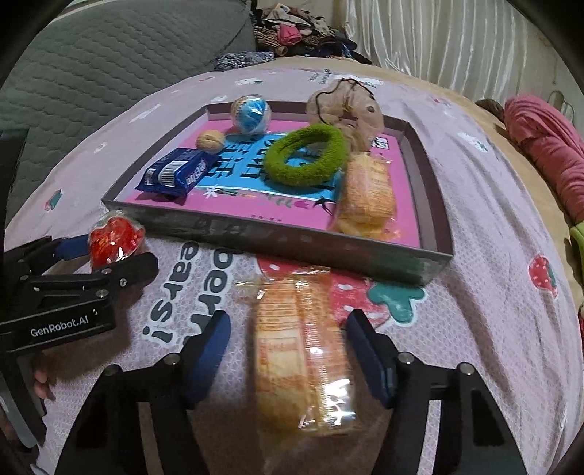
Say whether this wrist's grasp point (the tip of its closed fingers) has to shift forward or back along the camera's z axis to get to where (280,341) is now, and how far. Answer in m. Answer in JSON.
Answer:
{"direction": "back", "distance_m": 0.039}

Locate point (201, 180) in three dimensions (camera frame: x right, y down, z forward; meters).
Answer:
(-0.090, -0.076, 0.207)

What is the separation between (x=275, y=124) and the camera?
0.897 ft

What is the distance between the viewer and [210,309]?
0.426ft

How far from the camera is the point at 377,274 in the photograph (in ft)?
0.46

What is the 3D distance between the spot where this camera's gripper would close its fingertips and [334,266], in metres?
0.04

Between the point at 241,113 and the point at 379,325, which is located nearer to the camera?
the point at 379,325

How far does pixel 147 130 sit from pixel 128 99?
1.486 feet

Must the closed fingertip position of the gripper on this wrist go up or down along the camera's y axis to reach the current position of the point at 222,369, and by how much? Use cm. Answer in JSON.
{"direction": "down", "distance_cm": 2.4}

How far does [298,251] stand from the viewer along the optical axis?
14.4 cm

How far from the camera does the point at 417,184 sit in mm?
188

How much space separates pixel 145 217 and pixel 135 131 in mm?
322

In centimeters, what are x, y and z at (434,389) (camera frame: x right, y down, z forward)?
(5.3, 4.9, 5.8)

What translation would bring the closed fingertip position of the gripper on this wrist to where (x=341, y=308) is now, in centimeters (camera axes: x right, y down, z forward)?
(3.0, -0.5, 0.1)

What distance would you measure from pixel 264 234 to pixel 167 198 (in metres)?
0.13

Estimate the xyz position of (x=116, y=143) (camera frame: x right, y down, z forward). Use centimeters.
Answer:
(-33.7, -21.8, 29.6)

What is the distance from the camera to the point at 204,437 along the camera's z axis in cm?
8.0

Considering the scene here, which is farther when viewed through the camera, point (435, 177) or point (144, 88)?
point (144, 88)

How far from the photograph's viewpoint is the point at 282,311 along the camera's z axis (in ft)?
0.33

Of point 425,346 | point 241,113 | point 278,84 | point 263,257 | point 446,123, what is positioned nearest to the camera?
point 425,346

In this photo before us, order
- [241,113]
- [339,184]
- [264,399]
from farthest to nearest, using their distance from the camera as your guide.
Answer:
[241,113], [339,184], [264,399]

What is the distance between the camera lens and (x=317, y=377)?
78mm

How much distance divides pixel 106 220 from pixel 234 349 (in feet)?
0.45

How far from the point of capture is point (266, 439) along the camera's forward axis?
6.8cm

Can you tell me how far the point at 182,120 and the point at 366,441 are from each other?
0.47 meters

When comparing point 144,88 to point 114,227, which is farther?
point 144,88

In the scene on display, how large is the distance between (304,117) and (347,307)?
0.873 ft
